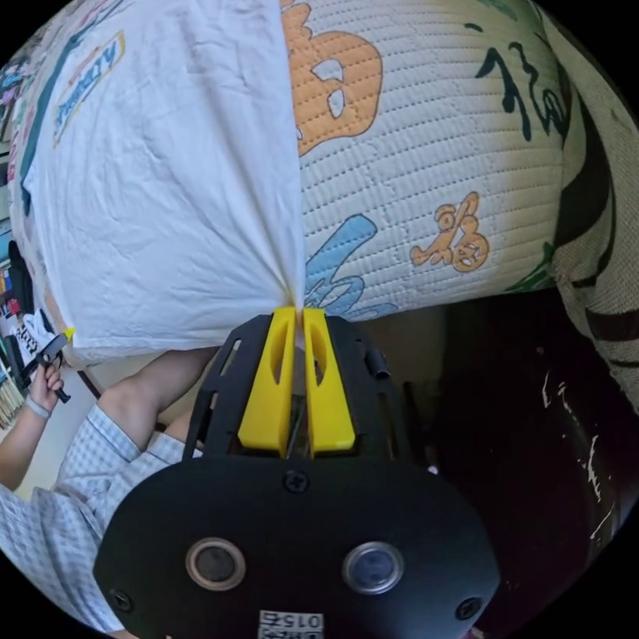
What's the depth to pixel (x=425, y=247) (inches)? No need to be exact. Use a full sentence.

Seen from the camera, pixel (x=425, y=247) lies at a depth of 5 inches.

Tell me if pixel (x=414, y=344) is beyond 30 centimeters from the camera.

yes

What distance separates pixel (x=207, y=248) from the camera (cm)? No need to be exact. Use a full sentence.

From where the picture was taken, pixel (x=207, y=248) is about 15 centimeters away.

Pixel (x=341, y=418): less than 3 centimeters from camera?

no

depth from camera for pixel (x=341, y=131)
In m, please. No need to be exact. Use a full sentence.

The range from the camera to pixel (x=341, y=131) is 0.10 meters.

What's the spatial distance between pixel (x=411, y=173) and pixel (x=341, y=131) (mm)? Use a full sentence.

The distance from pixel (x=411, y=173) to pixel (x=341, y=131) is 48 millimeters.

